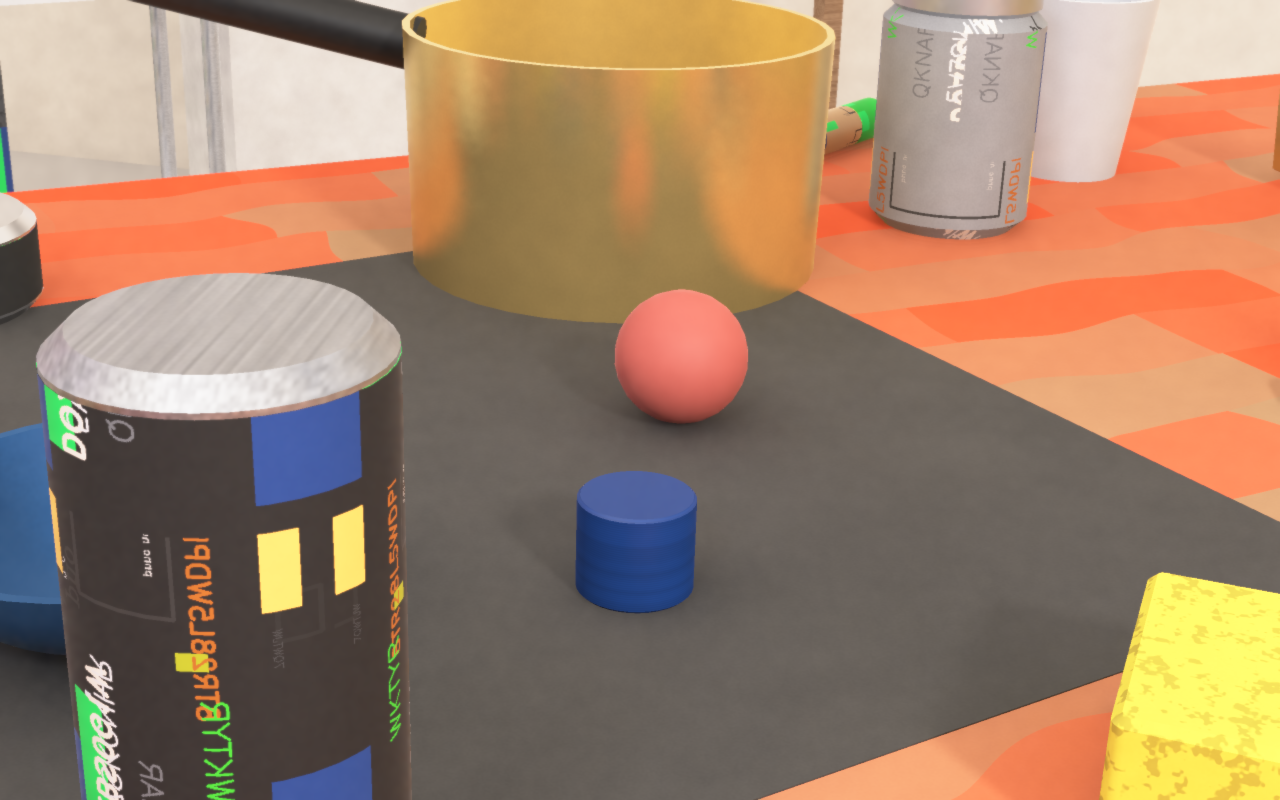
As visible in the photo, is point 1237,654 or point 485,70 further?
point 485,70

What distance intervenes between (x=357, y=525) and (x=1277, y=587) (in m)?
0.31

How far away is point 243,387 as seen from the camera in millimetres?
248

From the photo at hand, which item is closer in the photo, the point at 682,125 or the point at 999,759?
the point at 999,759

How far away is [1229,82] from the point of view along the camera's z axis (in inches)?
43.77

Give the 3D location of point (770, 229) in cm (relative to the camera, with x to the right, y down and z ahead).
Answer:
(4.9, -6.4, 68.2)

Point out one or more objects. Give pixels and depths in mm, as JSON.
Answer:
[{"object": "pot", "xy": [593, 144], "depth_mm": 643}]

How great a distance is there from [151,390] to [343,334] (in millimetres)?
30

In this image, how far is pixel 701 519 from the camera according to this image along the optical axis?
517 millimetres

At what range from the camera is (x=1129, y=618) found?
1.541ft

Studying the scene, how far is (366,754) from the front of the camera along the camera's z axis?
0.914ft

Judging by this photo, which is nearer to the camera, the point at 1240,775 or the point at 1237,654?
the point at 1240,775

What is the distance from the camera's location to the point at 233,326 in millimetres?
265

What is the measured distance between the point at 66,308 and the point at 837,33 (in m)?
2.23

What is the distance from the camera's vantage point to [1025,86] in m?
0.76

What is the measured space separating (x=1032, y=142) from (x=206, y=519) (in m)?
0.59

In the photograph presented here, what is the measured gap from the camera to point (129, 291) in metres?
0.28

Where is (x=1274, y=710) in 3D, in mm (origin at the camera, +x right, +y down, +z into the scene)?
(127, 62, 361)
